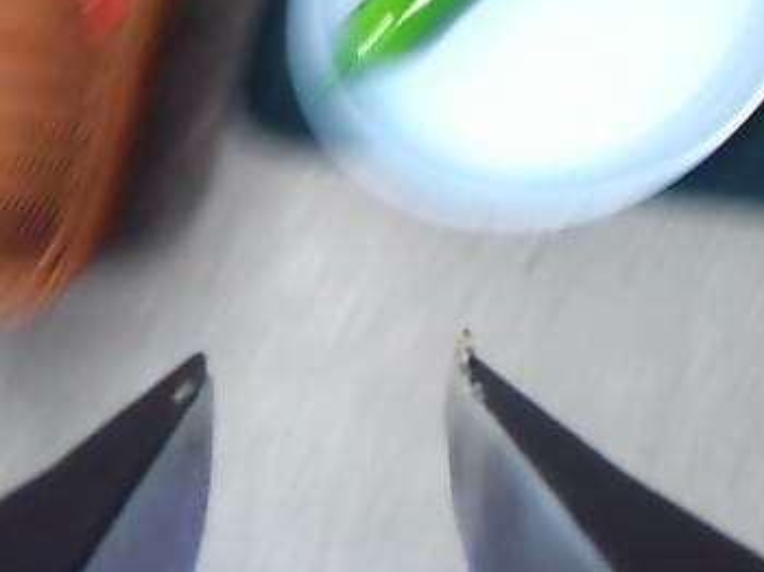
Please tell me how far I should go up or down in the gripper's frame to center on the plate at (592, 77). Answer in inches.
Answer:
The gripper should go 1.0 in down.
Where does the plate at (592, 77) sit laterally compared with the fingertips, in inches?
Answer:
Around 4.0 in right.
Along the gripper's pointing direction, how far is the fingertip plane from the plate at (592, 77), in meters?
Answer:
Close to 0.256 m.
